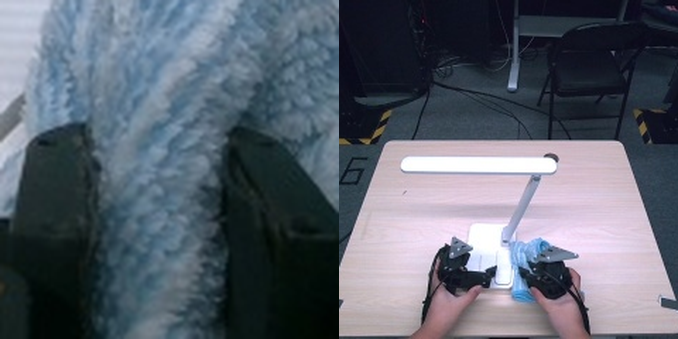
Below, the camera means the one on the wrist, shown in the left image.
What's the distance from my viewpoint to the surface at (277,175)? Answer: 7.6 cm or so.
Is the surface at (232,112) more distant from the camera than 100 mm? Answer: No
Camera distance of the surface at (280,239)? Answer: 6.6 cm from the camera.
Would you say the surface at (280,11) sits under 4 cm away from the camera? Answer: No
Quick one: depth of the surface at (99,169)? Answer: 8.3 cm from the camera.
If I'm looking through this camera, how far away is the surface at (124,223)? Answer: 8.0 cm from the camera.
